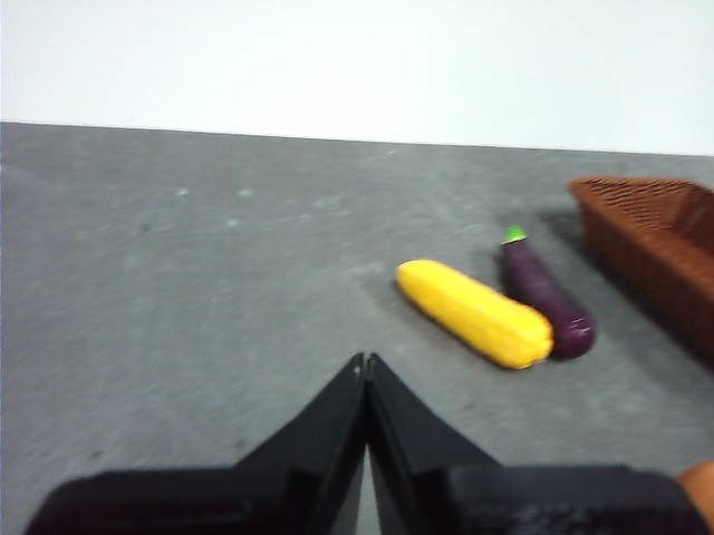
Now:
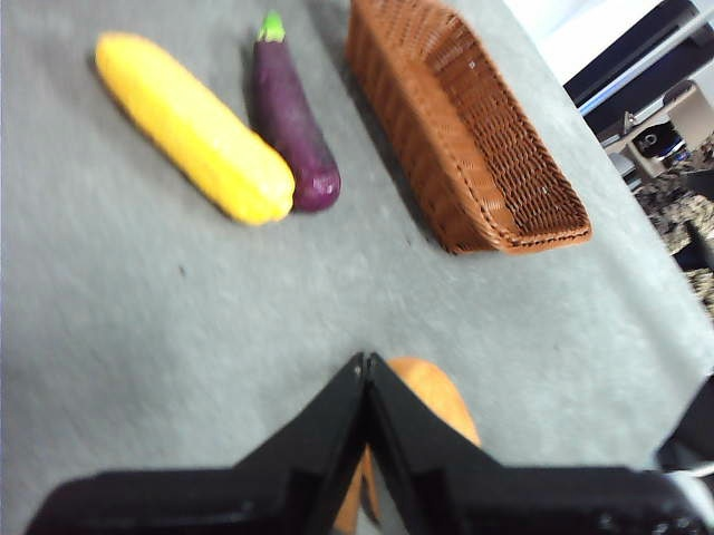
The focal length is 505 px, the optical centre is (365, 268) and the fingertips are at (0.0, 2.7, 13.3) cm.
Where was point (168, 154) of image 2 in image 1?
[448, 327]
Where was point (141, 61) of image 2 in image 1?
[424, 269]
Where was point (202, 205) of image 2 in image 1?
[479, 361]
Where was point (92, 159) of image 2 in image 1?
[400, 338]
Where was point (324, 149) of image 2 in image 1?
[573, 301]
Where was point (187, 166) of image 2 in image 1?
[462, 330]
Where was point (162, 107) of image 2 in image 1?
[439, 294]
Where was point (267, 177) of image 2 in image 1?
[522, 323]
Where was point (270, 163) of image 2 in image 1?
[525, 314]
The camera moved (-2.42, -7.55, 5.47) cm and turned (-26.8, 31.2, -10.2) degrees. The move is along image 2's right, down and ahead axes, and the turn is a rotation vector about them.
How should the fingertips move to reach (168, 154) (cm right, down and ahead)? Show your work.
In image 1: (448, 327)
Lens distortion: small
Corrected for the turn = (448, 327) rotated by (26.8, -31.2, 10.2) degrees = (165, 61)
Parallax in y = 61 - 154 = -93 px
Pixels from centre = 61 - 268 = -207 px
Depth = (focal length · move down - pixels from centre · move ahead) / parallax = (505 · (-7.55) - (-207) · 5.47) / (-93) = (-3812.75 - (-1132.29)) / (-93) = -2680.46 / (-93) = 28.8 cm
Right of the camera = (x - centre x) · depth / focal length = (168 - 365) · 28.8 / 505 = -11.2 cm
Down from the camera = (y - centre y) · depth / focal length = (154 - 268) · 28.8 / 505 = -6.5 cm
Offset = (right, down, depth) - fingertips = (-11.2, -6.5, 28.8) - (0.0, 2.7, 13.3) = (-11.2, -9.2, 15.5) cm
If I closed now, would that point be between the fingertips? no
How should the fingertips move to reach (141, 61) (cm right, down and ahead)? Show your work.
In image 1: (424, 269)
Lens distortion: small
Corrected for the turn = (424, 269) rotated by (26.8, -31.2, 10.2) degrees = (143, -20)
Parallax in y = -20 - 61 = -81 px
Pixels from centre = -20 - 268 = -288 px
Depth = (focal length · move down - pixels from centre · move ahead) / parallax = (505 · (-7.55) - (-288) · 5.47) / (-81) = (-3812.75 - (-1575.36)) / (-81) = -2237.39 / (-81) = 27.6 cm
Right of the camera = (x - centre x) · depth / focal length = (141 - 365) · 27.6 / 505 = -12.2 cm
Down from the camera = (y - centre y) · depth / focal length = (61 - 268) · 27.6 / 505 = -11.3 cm
Offset = (right, down, depth) - fingertips = (-12.2, -11.3, 27.6) - (0.0, 2.7, 13.3) = (-12.2, -14.0, 14.3) cm
If I closed now, would that point be between the fingertips? no
